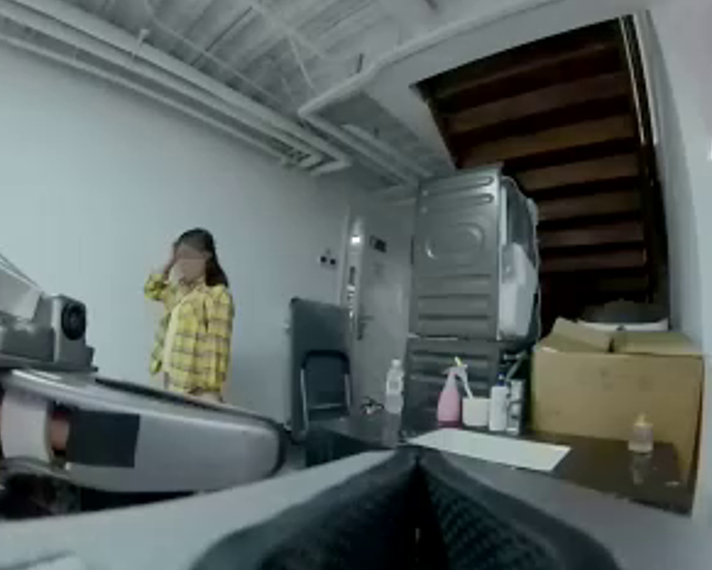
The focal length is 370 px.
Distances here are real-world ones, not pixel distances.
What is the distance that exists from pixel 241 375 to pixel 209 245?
3.885ft

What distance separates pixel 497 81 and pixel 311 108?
1.25m

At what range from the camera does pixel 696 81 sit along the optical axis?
998mm

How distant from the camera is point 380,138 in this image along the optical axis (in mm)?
2869

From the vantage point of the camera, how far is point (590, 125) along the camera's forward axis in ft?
6.32

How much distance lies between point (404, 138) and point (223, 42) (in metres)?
1.63

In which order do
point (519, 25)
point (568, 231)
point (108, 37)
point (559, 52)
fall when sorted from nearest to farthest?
point (519, 25) < point (559, 52) < point (108, 37) < point (568, 231)

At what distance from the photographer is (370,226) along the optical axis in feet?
12.60

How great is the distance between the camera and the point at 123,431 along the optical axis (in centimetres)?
11.4

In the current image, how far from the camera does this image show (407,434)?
111.8cm

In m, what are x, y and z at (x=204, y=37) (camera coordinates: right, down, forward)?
(-1.075, -1.630, 2.167)

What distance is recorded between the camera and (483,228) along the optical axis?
1662mm

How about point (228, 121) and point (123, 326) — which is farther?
point (228, 121)

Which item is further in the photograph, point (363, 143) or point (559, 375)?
point (363, 143)

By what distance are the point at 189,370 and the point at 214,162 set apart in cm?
166.1

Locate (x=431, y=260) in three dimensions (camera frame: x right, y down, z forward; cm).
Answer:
(38.1, -12.4, 183.3)

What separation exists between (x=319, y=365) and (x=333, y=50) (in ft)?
7.63

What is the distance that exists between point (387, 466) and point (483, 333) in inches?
62.93

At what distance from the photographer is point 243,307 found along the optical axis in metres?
2.81

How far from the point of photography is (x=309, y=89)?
2.66 meters

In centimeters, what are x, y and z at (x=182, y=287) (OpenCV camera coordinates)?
(-93.5, 1.8, 194.8)

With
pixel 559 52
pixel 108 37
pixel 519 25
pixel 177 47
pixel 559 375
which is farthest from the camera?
pixel 177 47

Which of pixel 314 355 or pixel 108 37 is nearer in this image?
pixel 108 37
